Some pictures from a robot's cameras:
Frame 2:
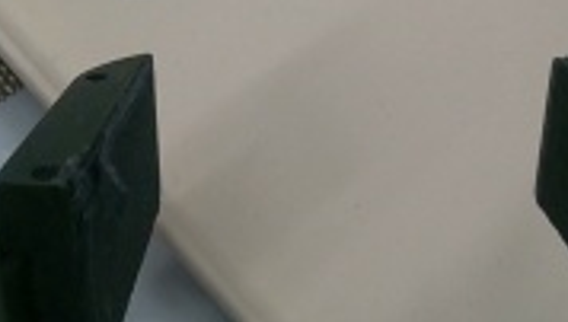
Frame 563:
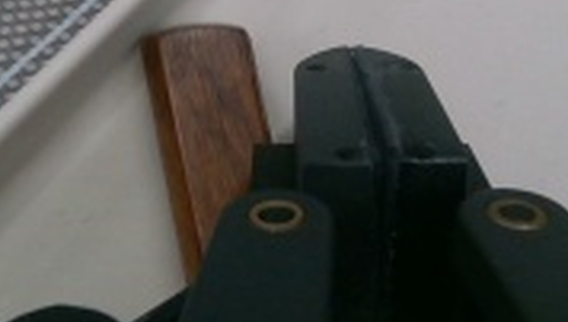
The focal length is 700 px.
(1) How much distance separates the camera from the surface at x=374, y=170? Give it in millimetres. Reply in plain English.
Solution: The estimated depth of the surface at x=374, y=170 from the camera is 77 millimeters.
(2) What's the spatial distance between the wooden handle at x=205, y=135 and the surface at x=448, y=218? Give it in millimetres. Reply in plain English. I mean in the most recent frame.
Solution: Measured in 3D, the distance from the wooden handle at x=205, y=135 to the surface at x=448, y=218 is 38 millimeters.
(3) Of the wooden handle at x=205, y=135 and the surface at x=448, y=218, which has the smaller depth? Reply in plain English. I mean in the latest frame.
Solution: Between the wooden handle at x=205, y=135 and the surface at x=448, y=218, the one more in the foreground is the surface at x=448, y=218.
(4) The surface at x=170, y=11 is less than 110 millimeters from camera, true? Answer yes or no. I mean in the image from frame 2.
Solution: no
